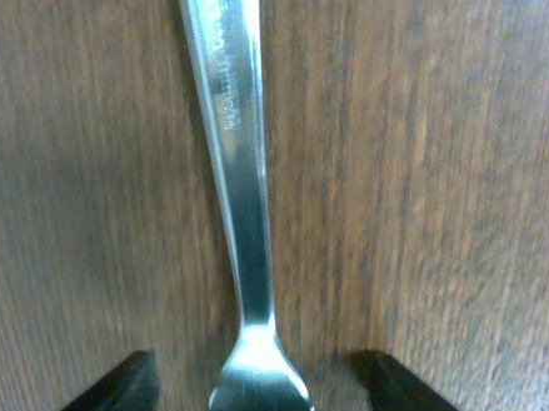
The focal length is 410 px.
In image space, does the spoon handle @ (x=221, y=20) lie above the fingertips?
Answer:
yes
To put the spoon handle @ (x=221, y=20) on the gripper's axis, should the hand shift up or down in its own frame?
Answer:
up
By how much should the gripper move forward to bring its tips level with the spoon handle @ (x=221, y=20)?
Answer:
11 mm
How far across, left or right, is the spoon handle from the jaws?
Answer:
left by 7 mm
